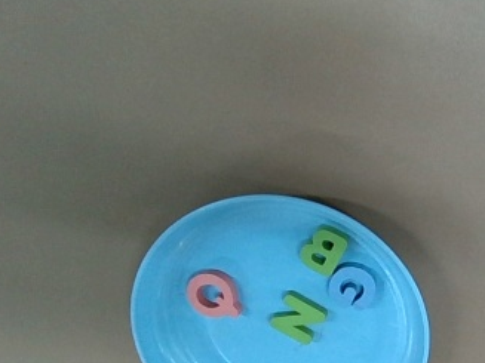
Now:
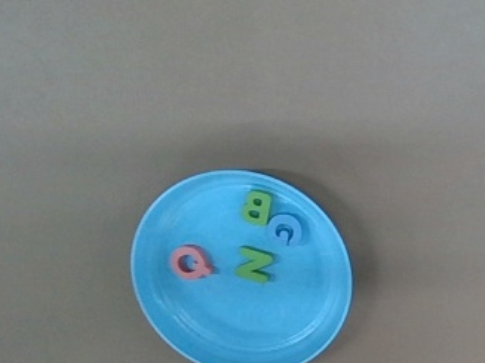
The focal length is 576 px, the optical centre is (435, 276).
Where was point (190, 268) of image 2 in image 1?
[211, 302]
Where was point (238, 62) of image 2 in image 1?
[349, 50]
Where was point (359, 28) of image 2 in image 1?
out of view
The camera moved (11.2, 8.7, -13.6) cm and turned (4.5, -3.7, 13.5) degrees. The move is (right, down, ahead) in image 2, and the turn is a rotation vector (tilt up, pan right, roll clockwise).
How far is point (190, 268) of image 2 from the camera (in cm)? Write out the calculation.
Same point in image 1: (211, 302)
Lens distortion: small
Corrected for the turn = (211, 302) rotated by (-4.5, 3.7, -13.5) degrees = (268, 393)
Shift in y = 393 − 268 = 125 px
Pixels from centre = 393 − 276 = 117 px
Depth = (focal length × move down − pixels from centre × move ahead) / shift = (576 × 8.7 − 117 × (-13.6)) / 125 = (5011.2 − (-1591.2)) / 125 = 6602.4 / 125 = 52.8 cm
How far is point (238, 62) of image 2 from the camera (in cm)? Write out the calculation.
Same point in image 1: (349, 50)
Lens distortion: small
Corrected for the turn = (349, 50) rotated by (-4.5, 3.7, -13.5) degrees = (345, 123)
Shift in x = 345 − 238 = 107 px
Pixels from centre = 345 − 435 = -90 px
Depth = (focal length × move right − pixels from centre × move ahead) / shift = (576 × 11.2 − (-90) × (-13.6)) / 107 = (6451.2 − 1224) / 107 = 5227.2 / 107 = 48.9 cm
